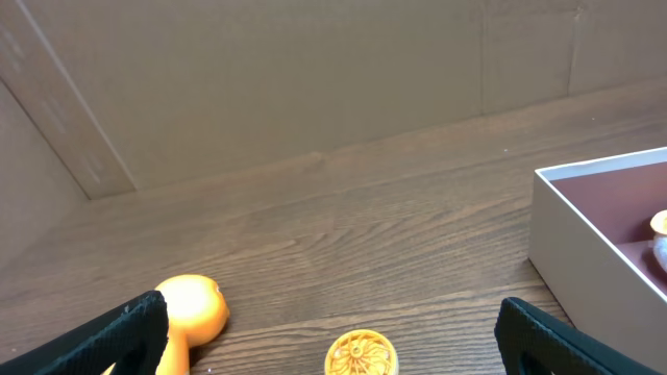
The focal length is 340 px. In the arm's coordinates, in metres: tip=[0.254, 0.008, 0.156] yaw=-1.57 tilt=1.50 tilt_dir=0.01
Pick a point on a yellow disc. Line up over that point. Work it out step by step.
Yellow disc: pixel (362, 352)
Spot straight below the gripper: below the image
Error right in the image ≈ -0.011 m
Error up in the image ≈ 0.081 m
Image right, in the arm's axes = (cos(yaw), sin(yaw)) = (cos(-1.57), sin(-1.57)) = (0.001, -1.000)
Image up, in the arm's axes = (-sin(yaw), cos(yaw)) = (1.000, 0.001)
Move = error right × image right + error up × image up = -0.011 × (0.001, -1.000) + 0.081 × (1.000, 0.001) = (0.081, 0.011) m
Goal = tip + move = (0.254, 0.008) + (0.081, 0.011) = (0.335, 0.019) m
Distance to move = √(0.081² + 0.011²) = 0.082 m
Lined up to begin with (within 0.02 m)? 0.082 ≥ 0.02, so no
